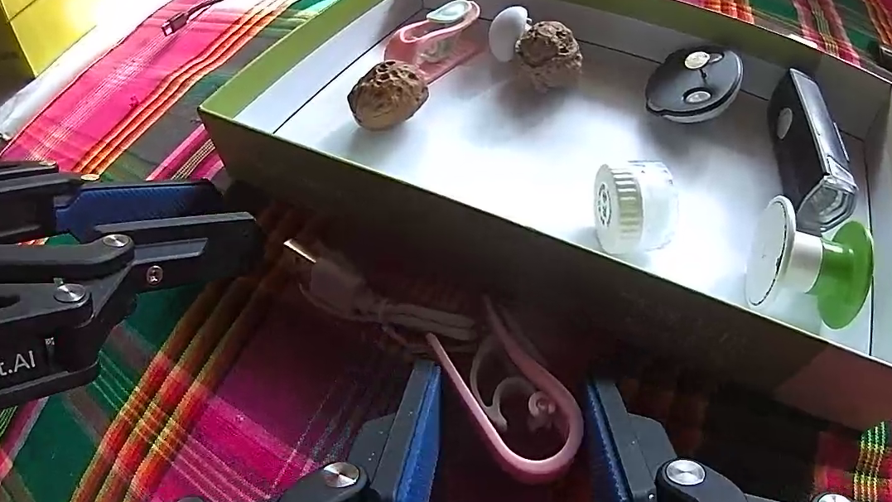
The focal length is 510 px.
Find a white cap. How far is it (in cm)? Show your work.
Pixel: (634, 200)
Opposite edges: (635, 161), (635, 252)
Size in pixels = 252 - 161 = 91 px
Real size ~ 2.6 cm
Distance from the camera = focal length * real size / size in pixels = 510 * 2.6 / 91 = 14.6 cm
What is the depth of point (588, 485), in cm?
11.6
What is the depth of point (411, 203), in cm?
13.1
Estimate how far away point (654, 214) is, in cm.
13.6
